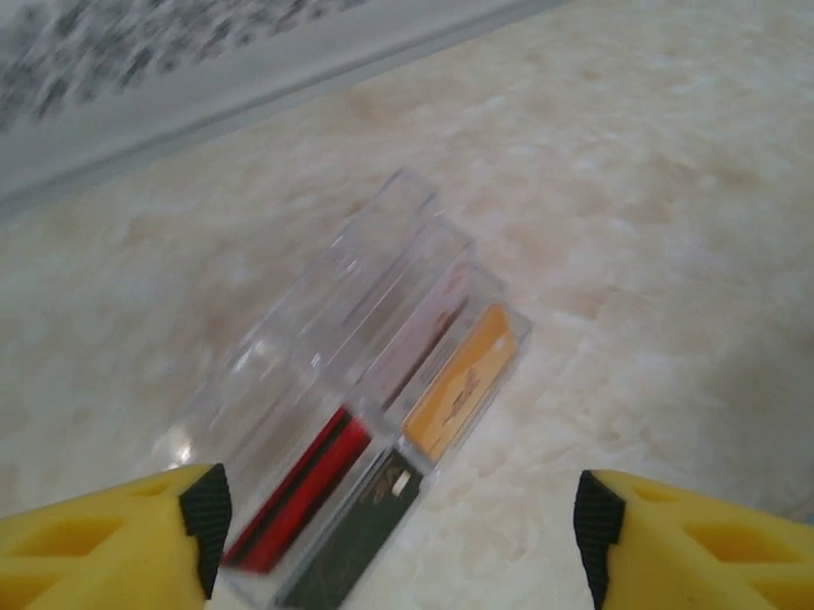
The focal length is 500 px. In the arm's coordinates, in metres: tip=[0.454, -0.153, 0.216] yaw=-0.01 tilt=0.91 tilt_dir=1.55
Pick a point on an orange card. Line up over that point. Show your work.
Orange card: pixel (464, 381)
Spot straight below the gripper: (392, 531)
Gap right in the picture ≈ 0.038 m
Gap up in the picture ≈ 0.074 m
Picture right, in the arm's axes = (cos(yaw), sin(yaw)) = (cos(-0.01), sin(-0.01)) = (1.000, -0.010)
Picture up, in the arm's axes = (-sin(yaw), cos(yaw)) = (0.010, 1.000)
Move = gap right × picture right + gap up × picture up = 0.038 × (1.000, -0.010) + 0.074 × (0.010, 1.000) = (0.039, 0.074) m
Target = tip + move = (0.454, -0.153) + (0.039, 0.074) = (0.493, -0.079) m
Distance to move = √(0.039² + 0.074²) = 0.084 m
Lined up already (within 0.02 m)? 0.084 ≥ 0.02, so no
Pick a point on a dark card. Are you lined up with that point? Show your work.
Dark card: pixel (363, 528)
Spot straight below the gripper: (392, 531)
Gap right in the picture ≈ -0.014 m
Gap up in the picture ≈ 0.000 m
Picture right, in the arm's axes = (cos(yaw), sin(yaw)) = (cos(-0.01), sin(-0.01)) = (1.000, -0.010)
Picture up, in the arm's axes = (-sin(yaw), cos(yaw)) = (0.010, 1.000)
Move = gap right × picture right + gap up × picture up = -0.014 × (1.000, -0.010) + 0.000 × (0.010, 1.000) = (-0.014, 0.000) m
Target = tip + move = (0.454, -0.153) + (-0.014, 0.000) = (0.440, -0.153) m
Distance to move = √((-0.014)² + 0.000²) = 0.014 m
Lined up (within 0.02 m)? 0.014 < 0.02, so yes
